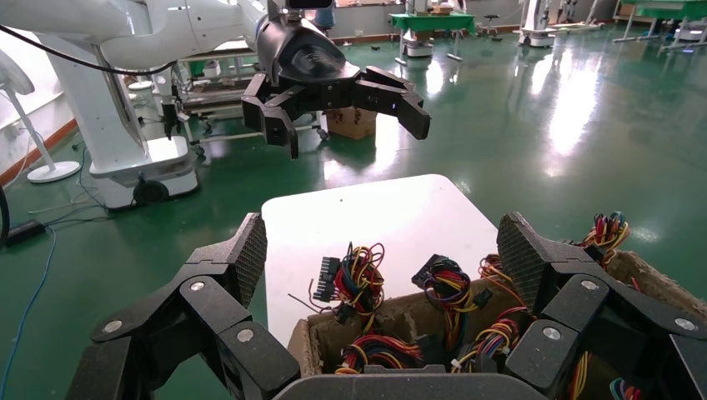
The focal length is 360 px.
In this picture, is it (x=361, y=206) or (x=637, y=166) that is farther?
(x=637, y=166)

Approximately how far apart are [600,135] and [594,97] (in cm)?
102.1

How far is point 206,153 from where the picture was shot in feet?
9.164

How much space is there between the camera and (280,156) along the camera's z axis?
2.748m

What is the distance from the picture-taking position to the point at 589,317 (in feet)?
0.280

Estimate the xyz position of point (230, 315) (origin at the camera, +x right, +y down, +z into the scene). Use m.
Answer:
(-0.030, 0.027, 0.088)

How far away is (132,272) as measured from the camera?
1691 millimetres

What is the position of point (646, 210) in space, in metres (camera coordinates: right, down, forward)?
(1.683, 0.037, 2.084)

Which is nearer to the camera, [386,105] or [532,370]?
[532,370]

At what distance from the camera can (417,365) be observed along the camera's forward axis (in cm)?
32.7

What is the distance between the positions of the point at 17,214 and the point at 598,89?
16.747ft

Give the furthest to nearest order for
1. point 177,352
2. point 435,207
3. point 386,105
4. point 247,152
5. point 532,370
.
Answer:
point 247,152 > point 435,207 > point 386,105 > point 177,352 > point 532,370

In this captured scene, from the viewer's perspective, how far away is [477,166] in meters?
2.552

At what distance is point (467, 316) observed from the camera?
385 mm

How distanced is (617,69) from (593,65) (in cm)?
27.8

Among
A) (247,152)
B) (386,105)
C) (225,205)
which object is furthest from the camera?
(247,152)

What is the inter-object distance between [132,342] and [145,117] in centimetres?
361.1

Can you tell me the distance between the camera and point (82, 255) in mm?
1789

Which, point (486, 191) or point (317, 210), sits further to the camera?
point (486, 191)

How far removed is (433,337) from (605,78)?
505.8 cm

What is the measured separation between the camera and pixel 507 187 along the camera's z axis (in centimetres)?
231.0

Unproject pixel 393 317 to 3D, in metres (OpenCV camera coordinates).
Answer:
(0.039, 0.120, 0.382)

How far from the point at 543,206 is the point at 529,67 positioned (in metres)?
3.264
